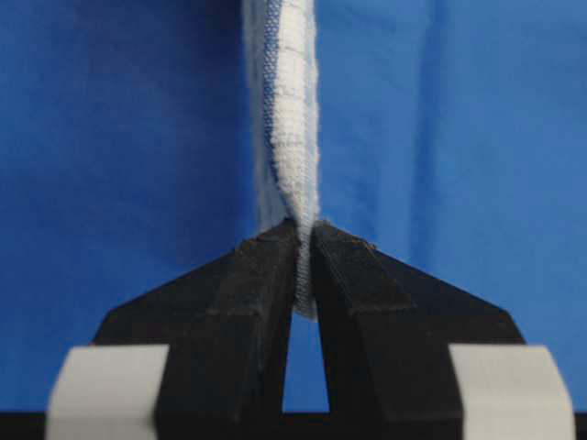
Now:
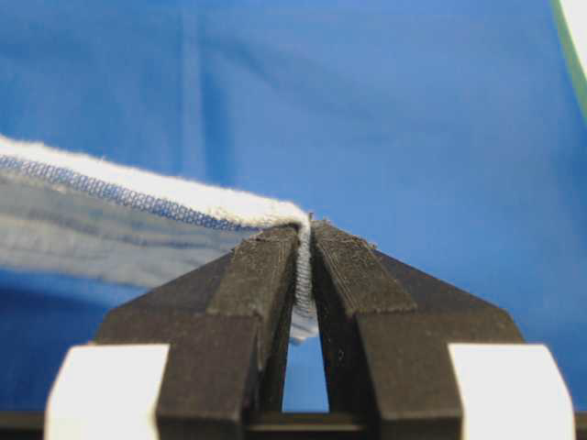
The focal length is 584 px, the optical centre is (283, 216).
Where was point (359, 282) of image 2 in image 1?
on the gripper
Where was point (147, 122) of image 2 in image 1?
out of view
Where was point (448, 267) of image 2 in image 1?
out of view
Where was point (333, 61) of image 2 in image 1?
out of view
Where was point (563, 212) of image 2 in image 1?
out of view
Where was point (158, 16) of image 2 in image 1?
out of view
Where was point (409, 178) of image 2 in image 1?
out of view
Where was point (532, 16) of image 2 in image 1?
out of view
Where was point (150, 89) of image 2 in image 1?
out of view
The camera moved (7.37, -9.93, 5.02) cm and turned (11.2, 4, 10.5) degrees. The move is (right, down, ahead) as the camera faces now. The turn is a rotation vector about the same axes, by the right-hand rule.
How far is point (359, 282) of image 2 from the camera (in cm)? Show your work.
Same point in image 1: it moves with the camera, so can't triangulate
Estimated depth: about 9.8 cm
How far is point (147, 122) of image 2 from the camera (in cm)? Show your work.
Same point in image 1: out of view, so can't triangulate
Estimated depth: about 33.4 cm
